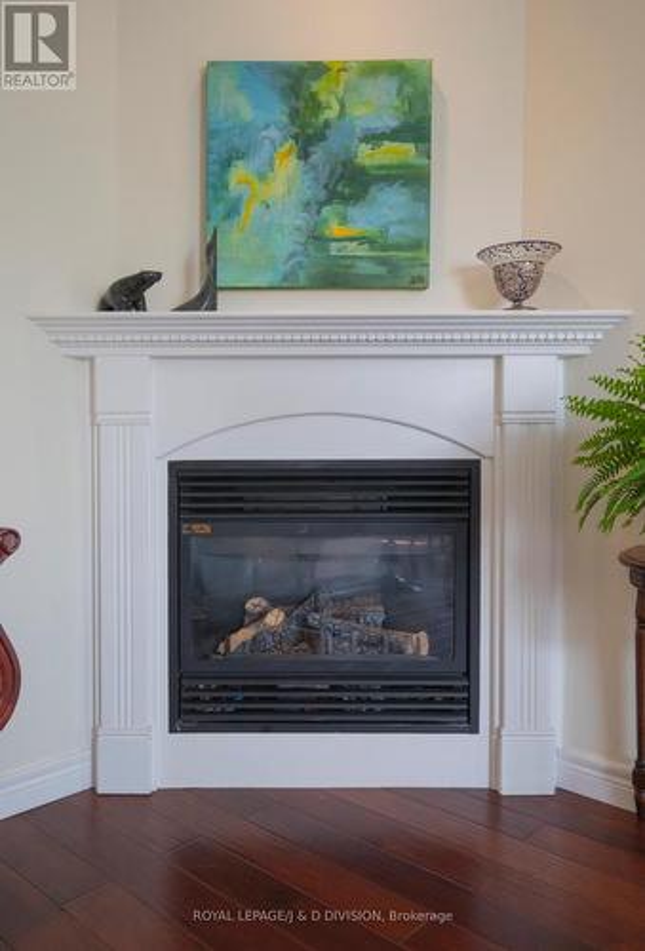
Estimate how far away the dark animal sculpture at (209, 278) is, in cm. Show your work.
Edge pixels: (215, 228), (174, 311)
Real size ≈ 27.7 cm
Size in the image = √((215 - 174)² + (311 - 228)²) = 93 px
Focal length ≈ 590 px
Depth = focal length × real size / size in the image = 590 × 27.7 / 93 = 175.7 cm
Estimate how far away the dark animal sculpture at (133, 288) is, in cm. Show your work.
Edge pixels: (97, 310), (162, 272)
Real size ≈ 22.1 cm
Size in the image = √((162 - 97)² + (310 - 272)²) = 75 px
Depth = focal length × real size / size in the image = 590 × 22.1 / 75 = 173.9 cm
